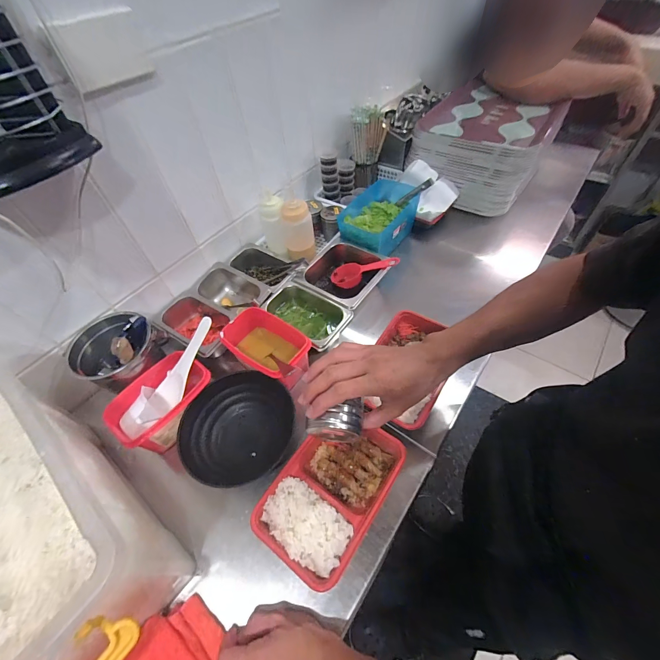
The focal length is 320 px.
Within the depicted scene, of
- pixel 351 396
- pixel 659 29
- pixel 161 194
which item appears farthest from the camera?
pixel 659 29

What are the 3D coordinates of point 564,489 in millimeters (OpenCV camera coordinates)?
(288, 196, 389)

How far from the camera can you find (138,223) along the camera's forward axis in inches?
21.86

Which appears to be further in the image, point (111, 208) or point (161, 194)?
point (161, 194)

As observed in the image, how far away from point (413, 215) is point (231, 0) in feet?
2.011

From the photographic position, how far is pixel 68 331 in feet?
1.793

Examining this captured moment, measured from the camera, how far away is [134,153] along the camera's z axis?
1.696 ft

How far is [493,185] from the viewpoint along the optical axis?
78.3 centimetres

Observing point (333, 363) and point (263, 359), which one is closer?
point (333, 363)

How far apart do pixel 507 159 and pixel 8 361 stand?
1.049 m

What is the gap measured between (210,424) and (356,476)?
25.3 centimetres

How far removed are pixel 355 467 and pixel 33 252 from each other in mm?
573

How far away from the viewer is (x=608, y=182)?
1.480 metres

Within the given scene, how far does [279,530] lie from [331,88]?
1.289m

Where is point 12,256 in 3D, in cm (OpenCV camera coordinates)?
(-44.9, -10.3, 44.7)

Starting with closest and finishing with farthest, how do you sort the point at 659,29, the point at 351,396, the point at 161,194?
1. the point at 351,396
2. the point at 161,194
3. the point at 659,29

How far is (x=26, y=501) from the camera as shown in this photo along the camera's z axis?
397 millimetres

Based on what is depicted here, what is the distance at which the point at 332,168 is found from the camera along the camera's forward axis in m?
0.821

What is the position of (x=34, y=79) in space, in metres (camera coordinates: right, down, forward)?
(-0.311, -0.265, 0.334)

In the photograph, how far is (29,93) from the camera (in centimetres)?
33.0

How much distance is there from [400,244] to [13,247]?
0.725m

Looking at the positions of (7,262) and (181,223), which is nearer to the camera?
(7,262)

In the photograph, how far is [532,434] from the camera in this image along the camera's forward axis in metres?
0.425
